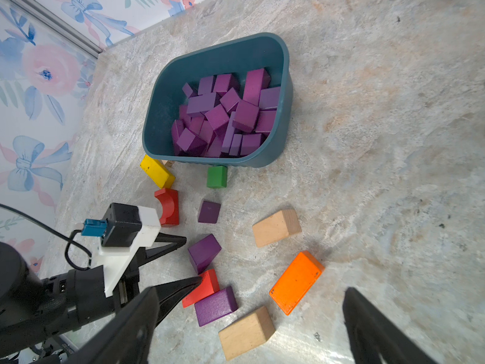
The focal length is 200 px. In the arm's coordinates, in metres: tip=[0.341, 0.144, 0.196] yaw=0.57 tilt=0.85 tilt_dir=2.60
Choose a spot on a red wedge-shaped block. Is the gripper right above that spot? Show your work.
Red wedge-shaped block: pixel (202, 288)
Where the gripper would land: (317, 267)
Gap right in the image ≈ -0.170 m
Gap up in the image ≈ -0.037 m
Image right, in the arm's axes = (cos(yaw), sin(yaw)) = (cos(0.57), sin(0.57)) = (0.842, 0.540)
Image up, in the arm's axes = (-sin(yaw), cos(yaw)) = (-0.540, 0.842)
Move = gap right * image right + gap up * image up = -0.170 * (0.842, 0.540) + (-0.037) * (-0.540, 0.842) = (-0.123, -0.123) m
Target = tip + move = (0.341, 0.144) + (-0.123, -0.123) = (0.218, 0.021) m
Length of the move = sqrt((-0.123)^2 + (-0.123)^2) = 0.174 m
Lined up (within 0.02 m)? 0.174 >= 0.02, so no
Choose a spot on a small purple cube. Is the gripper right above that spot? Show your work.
Small purple cube: pixel (209, 212)
Where the gripper would land: (317, 267)
Gap right in the image ≈ -0.162 m
Gap up in the image ≈ 0.067 m
Image right, in the arm's axes = (cos(yaw), sin(yaw)) = (cos(0.57), sin(0.57)) = (0.842, 0.540)
Image up, in the arm's axes = (-sin(yaw), cos(yaw)) = (-0.540, 0.842)
Move = gap right * image right + gap up * image up = -0.162 * (0.842, 0.540) + 0.067 * (-0.540, 0.842) = (-0.173, -0.031) m
Target = tip + move = (0.341, 0.144) + (-0.173, -0.031) = (0.168, 0.113) m
Length of the move = sqrt((-0.173)^2 + (-0.031)^2) = 0.176 m
Lined up (within 0.02 m)? 0.176 >= 0.02, so no
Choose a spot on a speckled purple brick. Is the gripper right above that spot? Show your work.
Speckled purple brick: pixel (215, 305)
Where the gripper would land: (317, 267)
Gap right in the image ≈ -0.146 m
Gap up in the image ≈ -0.056 m
Image right, in the arm's axes = (cos(yaw), sin(yaw)) = (cos(0.57), sin(0.57)) = (0.842, 0.540)
Image up, in the arm's axes = (-sin(yaw), cos(yaw)) = (-0.540, 0.842)
Move = gap right * image right + gap up * image up = -0.146 * (0.842, 0.540) + (-0.056) * (-0.540, 0.842) = (-0.093, -0.126) m
Target = tip + move = (0.341, 0.144) + (-0.093, -0.126) = (0.248, 0.018) m
Length of the move = sqrt((-0.093)^2 + (-0.126)^2) = 0.157 m
Lined up (within 0.02 m)? 0.157 >= 0.02, so no
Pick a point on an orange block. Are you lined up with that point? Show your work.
Orange block: pixel (297, 282)
Where the gripper would land: (317, 267)
Gap right in the image ≈ -0.023 m
Gap up in the image ≈ -0.016 m
Image right, in the arm's axes = (cos(yaw), sin(yaw)) = (cos(0.57), sin(0.57)) = (0.842, 0.540)
Image up, in the arm's axes = (-sin(yaw), cos(yaw)) = (-0.540, 0.842)
Move = gap right * image right + gap up * image up = -0.023 * (0.842, 0.540) + (-0.016) * (-0.540, 0.842) = (-0.011, -0.026) m
Target = tip + move = (0.341, 0.144) + (-0.011, -0.026) = (0.330, 0.118) m
Length of the move = sqrt((-0.011)^2 + (-0.026)^2) = 0.028 m
Lined up (within 0.02 m)? 0.028 >= 0.02, so no
